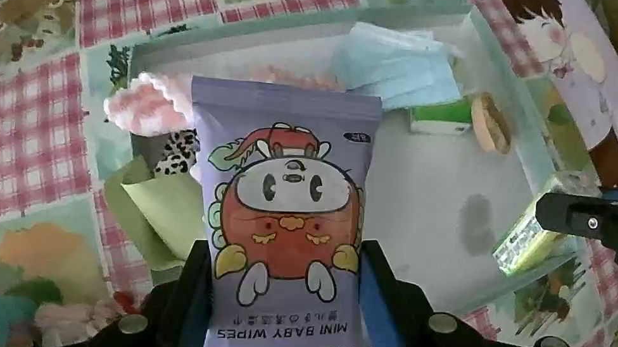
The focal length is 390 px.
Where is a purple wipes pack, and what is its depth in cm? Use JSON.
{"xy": [285, 155], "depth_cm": 10.9}
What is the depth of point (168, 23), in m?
0.296
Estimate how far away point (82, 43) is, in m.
0.286
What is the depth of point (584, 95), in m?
0.300
